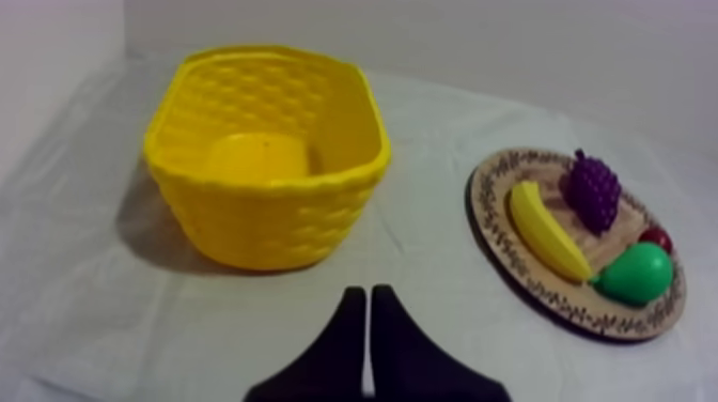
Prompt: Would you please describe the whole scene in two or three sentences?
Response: A yellow basket with a woven texture stands empty on a pale cloth-covered surface. To its right is a round plate with a decorated rim, holding a yellow banana, a bunch of purple grapes, a green pear and a small red round item. The dark fingers of a gripper reach in from the bottom of the view, and a plain pale background is behind everything.

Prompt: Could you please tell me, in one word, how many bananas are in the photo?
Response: One

Prompt: Determine whether the yellow basket at pixel <268, 160> is positioned at a distance of less than 90 centimetres from the camera. Return a boolean.
Response: true

Prompt: I'm checking: the banana at pixel <546, 229> further than 30 centimetres from the camera? Return a boolean.
Response: true

Prompt: Depth estimate for the round wooden board at pixel <494, 230>, please. (in centimetres) Roughly is fine. Don't use digits.
Response: forty-one centimetres

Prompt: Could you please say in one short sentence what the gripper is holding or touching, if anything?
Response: The gripper is not holding anything.

